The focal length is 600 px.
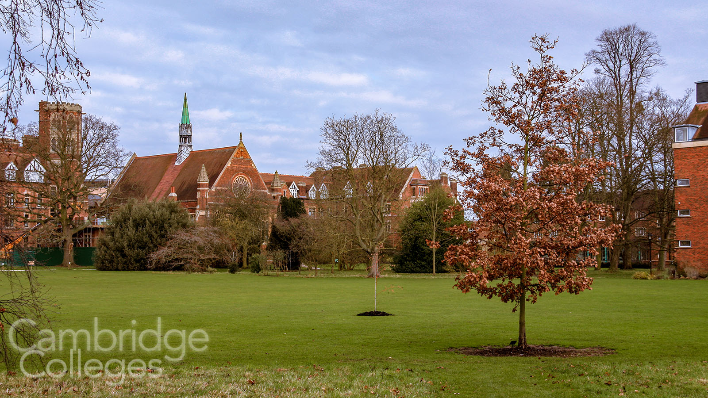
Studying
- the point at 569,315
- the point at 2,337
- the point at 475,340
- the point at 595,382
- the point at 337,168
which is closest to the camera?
the point at 2,337

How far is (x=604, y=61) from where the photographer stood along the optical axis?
42500mm

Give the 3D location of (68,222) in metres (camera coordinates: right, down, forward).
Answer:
(-24.80, 2.06, 51.91)

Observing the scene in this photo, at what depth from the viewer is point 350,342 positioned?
41.4 ft

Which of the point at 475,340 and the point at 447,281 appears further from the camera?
the point at 447,281

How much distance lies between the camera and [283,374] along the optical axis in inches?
355

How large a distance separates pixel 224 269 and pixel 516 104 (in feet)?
140

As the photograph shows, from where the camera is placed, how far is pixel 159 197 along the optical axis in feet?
247

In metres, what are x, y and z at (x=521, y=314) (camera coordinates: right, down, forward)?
(3.34, 2.30, 11.91)

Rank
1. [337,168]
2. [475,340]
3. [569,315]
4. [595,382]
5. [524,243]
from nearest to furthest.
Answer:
[595,382] → [524,243] → [475,340] → [569,315] → [337,168]

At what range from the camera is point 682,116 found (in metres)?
42.9

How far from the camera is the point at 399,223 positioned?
1921 inches

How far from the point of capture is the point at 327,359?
34.9 feet

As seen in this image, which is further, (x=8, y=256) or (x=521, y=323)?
(x=521, y=323)

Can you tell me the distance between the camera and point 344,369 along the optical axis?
951cm

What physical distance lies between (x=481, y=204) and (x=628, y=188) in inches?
1284

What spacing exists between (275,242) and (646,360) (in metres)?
39.7

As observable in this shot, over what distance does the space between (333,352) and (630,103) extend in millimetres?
36459

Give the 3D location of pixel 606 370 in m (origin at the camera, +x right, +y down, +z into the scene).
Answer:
(3.85, 2.61, 9.10)

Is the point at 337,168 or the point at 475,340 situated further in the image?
the point at 337,168

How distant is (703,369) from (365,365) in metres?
5.17

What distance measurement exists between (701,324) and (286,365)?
35.1 ft

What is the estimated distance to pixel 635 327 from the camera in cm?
1439
